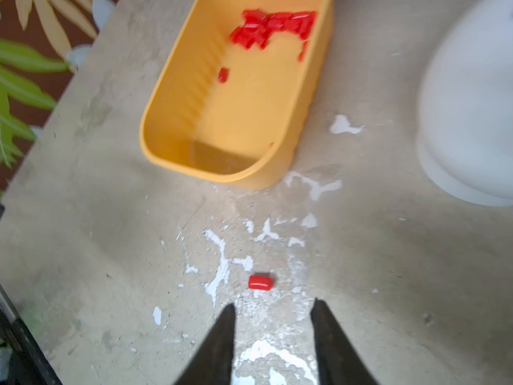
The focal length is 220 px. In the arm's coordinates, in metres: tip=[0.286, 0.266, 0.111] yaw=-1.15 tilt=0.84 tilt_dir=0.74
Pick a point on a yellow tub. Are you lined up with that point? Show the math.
Yellow tub: at (221, 132)
Going straight down, the gripper lands at: (314, 292)
Gap right in the picture: about -0.103 m
Gap up in the picture: about 0.162 m
Picture right, in the arm's axes = (cos(yaw), sin(yaw)) = (cos(-1.15), sin(-1.15)) = (0.408, -0.913)
Picture up, in the arm's axes = (-sin(yaw), cos(yaw)) = (0.913, 0.408)
Move = gap right * picture right + gap up * picture up = -0.103 * (0.408, -0.913) + 0.162 * (0.913, 0.408) = (0.106, 0.160) m
Target = tip + move = (0.286, 0.266) + (0.106, 0.160) = (0.392, 0.426) m
Length of the move = sqrt(0.106^2 + 0.160^2) = 0.192 m
Lined up (within 0.02 m)? 0.192 >= 0.02, so no
